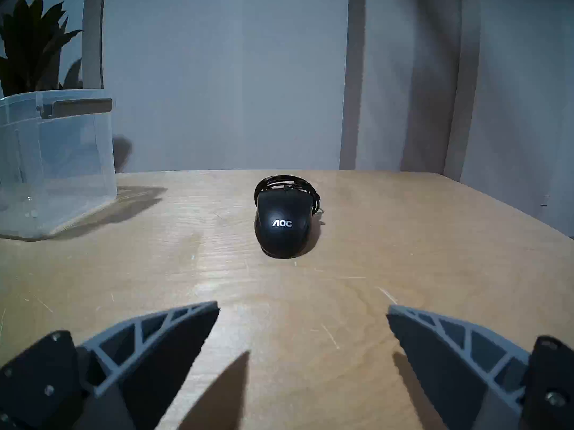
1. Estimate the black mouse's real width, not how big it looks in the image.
About 5.3 cm
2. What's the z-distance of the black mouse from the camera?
About 25.4 cm
